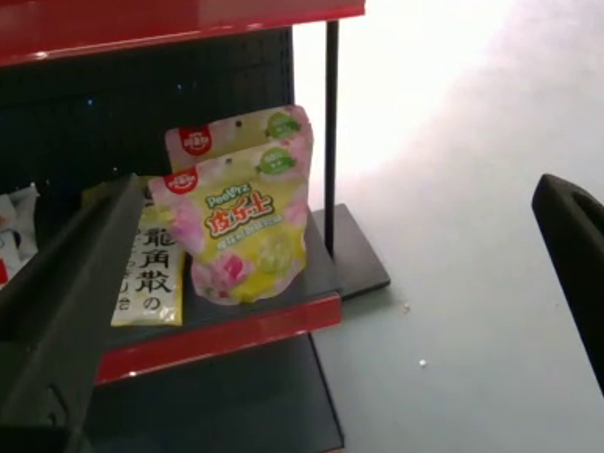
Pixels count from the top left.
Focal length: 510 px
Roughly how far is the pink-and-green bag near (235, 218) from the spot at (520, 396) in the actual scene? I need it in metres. 0.882 m.
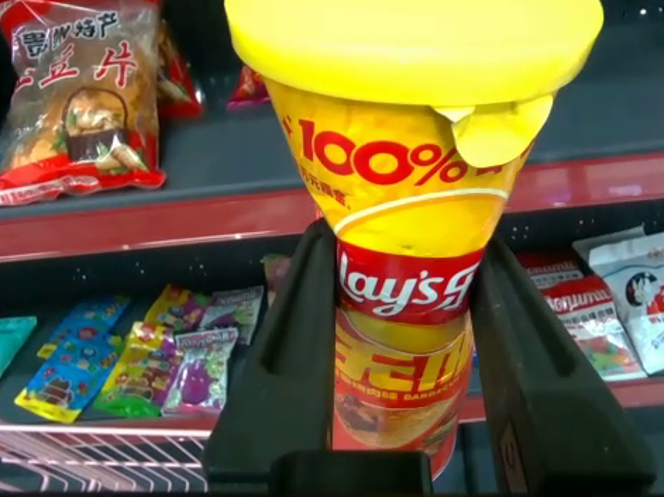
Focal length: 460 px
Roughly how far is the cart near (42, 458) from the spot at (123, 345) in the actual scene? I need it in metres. 0.285 m.
